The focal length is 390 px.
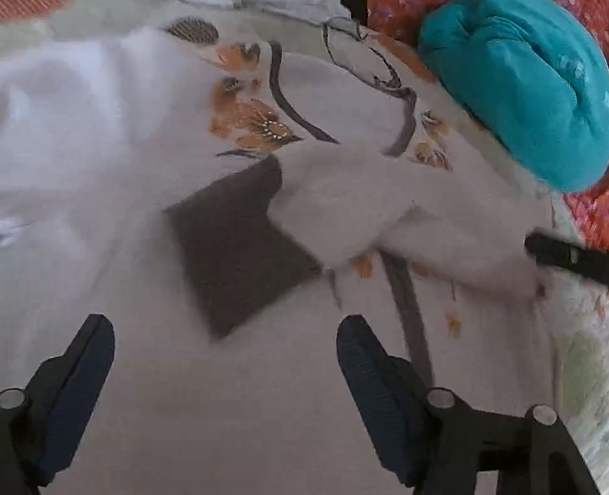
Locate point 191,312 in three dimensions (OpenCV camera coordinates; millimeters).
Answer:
(-51, 30, 169)

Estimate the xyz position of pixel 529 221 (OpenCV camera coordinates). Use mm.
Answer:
(234, -21, 347)

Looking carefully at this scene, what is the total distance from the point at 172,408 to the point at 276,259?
0.095 metres

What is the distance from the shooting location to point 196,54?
0.785ft

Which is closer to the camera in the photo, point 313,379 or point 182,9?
point 313,379

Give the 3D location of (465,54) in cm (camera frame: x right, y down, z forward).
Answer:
(22.3, -24.1, 43.0)

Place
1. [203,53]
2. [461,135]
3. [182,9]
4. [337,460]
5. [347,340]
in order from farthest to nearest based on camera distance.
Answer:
[461,135] → [182,9] → [203,53] → [337,460] → [347,340]

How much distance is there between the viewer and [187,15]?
29.1 cm

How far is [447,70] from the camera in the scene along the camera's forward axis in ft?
1.497

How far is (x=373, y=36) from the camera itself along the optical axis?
45.1 cm

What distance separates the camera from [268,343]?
18.1 cm

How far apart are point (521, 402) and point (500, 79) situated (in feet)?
1.190

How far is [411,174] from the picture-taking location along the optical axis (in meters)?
0.281

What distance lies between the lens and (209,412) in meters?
0.150

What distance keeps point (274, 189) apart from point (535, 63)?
1.385ft

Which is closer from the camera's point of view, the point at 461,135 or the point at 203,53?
the point at 203,53

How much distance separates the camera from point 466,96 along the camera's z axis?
452mm

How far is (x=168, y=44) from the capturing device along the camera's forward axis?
238 mm

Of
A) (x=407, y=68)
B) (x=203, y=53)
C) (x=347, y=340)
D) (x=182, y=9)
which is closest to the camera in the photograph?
(x=347, y=340)

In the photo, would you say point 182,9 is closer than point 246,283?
No

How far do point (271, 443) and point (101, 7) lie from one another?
34.3 cm

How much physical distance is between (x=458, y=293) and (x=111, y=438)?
235mm

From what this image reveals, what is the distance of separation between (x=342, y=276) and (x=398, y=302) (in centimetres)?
4.2
